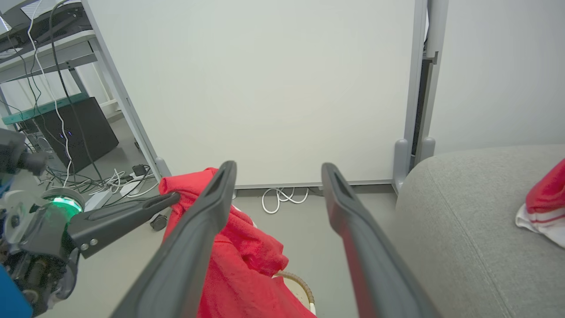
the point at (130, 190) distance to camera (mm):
1171
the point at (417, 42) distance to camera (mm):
561
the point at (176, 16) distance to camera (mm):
626
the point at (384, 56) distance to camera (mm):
591
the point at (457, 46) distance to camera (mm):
544
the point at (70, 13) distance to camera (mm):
759
